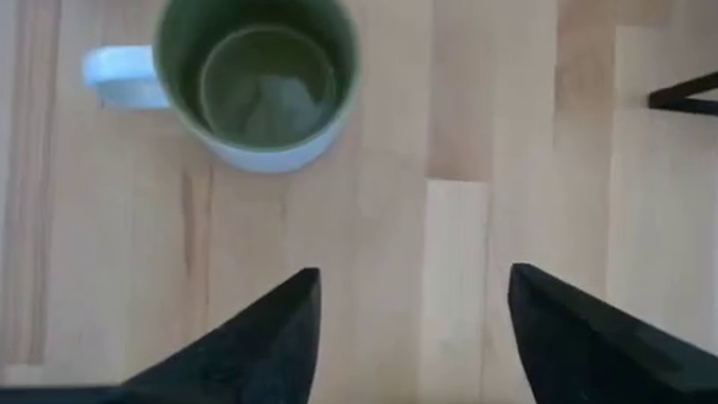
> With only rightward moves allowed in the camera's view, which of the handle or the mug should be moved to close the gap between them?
the handle
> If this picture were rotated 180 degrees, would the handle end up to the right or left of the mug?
right
